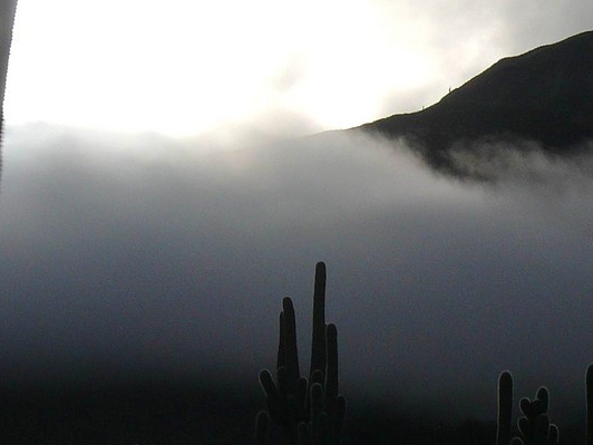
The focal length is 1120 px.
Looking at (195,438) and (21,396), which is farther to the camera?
(21,396)

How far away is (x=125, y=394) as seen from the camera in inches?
2445

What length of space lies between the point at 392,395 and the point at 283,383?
1264 inches

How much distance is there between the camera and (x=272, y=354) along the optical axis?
77.3 m

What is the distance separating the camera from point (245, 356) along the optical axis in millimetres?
76512

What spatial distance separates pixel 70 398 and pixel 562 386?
1173 inches

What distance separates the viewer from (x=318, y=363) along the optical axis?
33.0 meters

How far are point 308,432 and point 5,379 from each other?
39.6m

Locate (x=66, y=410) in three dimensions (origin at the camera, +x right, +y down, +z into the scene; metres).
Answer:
(-11.99, 9.80, 57.45)

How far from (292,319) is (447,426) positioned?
68.1ft

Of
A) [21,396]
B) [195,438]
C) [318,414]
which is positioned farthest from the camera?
[21,396]

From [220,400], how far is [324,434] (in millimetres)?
29708

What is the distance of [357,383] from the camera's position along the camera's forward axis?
68.9 meters

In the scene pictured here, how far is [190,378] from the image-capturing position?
67.2 metres

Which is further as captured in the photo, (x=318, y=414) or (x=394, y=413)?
(x=394, y=413)

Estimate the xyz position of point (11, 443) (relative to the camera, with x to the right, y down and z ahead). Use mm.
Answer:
(-13042, 10089, 50368)

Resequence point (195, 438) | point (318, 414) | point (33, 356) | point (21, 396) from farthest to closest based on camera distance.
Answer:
point (33, 356), point (21, 396), point (195, 438), point (318, 414)

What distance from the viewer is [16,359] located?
242 feet

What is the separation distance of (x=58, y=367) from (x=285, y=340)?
41668 millimetres

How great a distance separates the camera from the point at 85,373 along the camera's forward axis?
6930cm

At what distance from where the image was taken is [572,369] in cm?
7460

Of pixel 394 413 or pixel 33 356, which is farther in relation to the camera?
pixel 33 356

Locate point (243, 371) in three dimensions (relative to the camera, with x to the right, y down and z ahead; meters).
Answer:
(-3.34, 9.43, 69.98)
